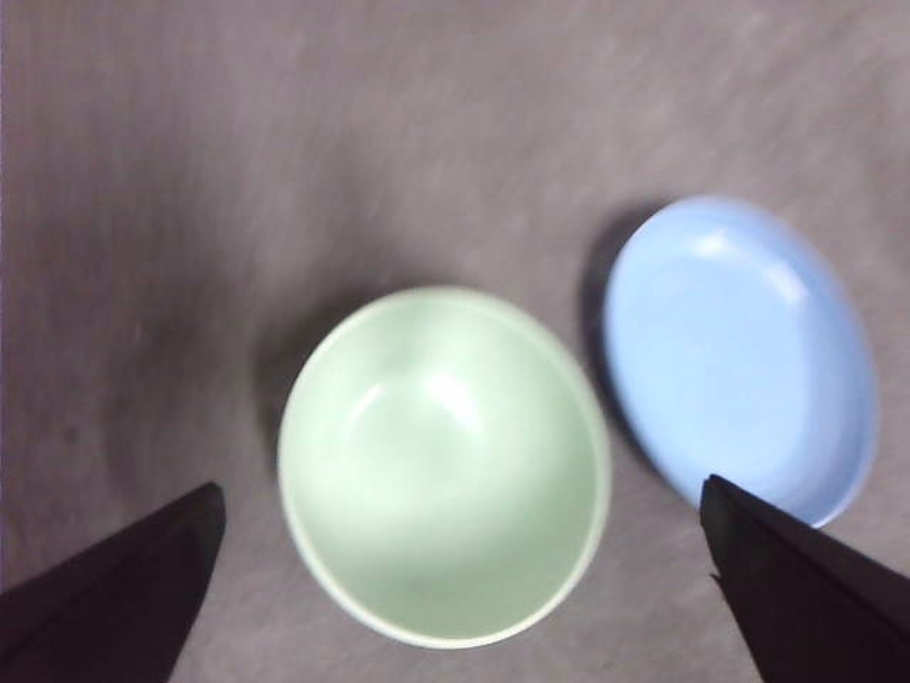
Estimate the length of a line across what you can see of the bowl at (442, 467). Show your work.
Actual size ≈ 14.0 cm
Edge pixels: (443, 286), (443, 648)
Size in the image = 648 - 286 = 362 px
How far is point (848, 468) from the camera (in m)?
0.388
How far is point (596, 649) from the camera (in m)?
0.314
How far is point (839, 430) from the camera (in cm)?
40.3
